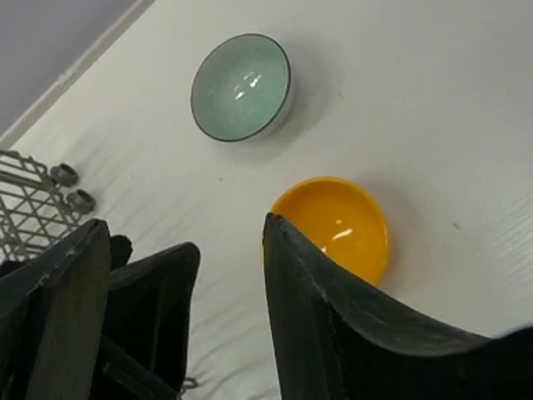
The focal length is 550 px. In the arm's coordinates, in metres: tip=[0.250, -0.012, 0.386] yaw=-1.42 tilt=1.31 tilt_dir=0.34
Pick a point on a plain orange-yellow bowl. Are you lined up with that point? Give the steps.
Plain orange-yellow bowl: at (336, 215)
Where the gripper would land if lowered vertically: (462, 320)
Gap right in the picture ≈ -0.082 m
Gap up in the picture ≈ 0.091 m
Picture right, in the arm's axes = (cos(yaw), sin(yaw)) = (cos(-1.42), sin(-1.42)) = (0.150, -0.989)
Picture up, in the arm's axes = (-sin(yaw), cos(yaw)) = (0.989, 0.150)
Move = gap right × picture right + gap up × picture up = -0.082 × (0.150, -0.989) + 0.091 × (0.989, 0.150) = (0.078, 0.095) m
Goal = tip + move = (0.250, -0.012) + (0.078, 0.095) = (0.328, 0.083) m
Distance to move = √(0.078² + 0.095²) = 0.123 m
Lined up (within 0.02 m)? 0.123 ≥ 0.02, so no
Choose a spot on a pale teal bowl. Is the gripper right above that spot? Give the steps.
Pale teal bowl: at (240, 88)
Where the gripper would land if lowered vertically: (462, 320)
Gap right in the picture ≈ -0.170 m
Gap up in the picture ≈ 0.243 m
Picture right, in the arm's axes = (cos(yaw), sin(yaw)) = (cos(-1.42), sin(-1.42)) = (0.150, -0.989)
Picture up, in the arm's axes = (-sin(yaw), cos(yaw)) = (0.989, 0.150)
Move = gap right × picture right + gap up × picture up = -0.170 × (0.150, -0.989) + 0.243 × (0.989, 0.150) = (0.215, 0.205) m
Goal = tip + move = (0.250, -0.012) + (0.215, 0.205) = (0.465, 0.193) m
Distance to move = √(0.215² + 0.205²) = 0.297 m
Lined up (within 0.02 m)? 0.297 ≥ 0.02, so no
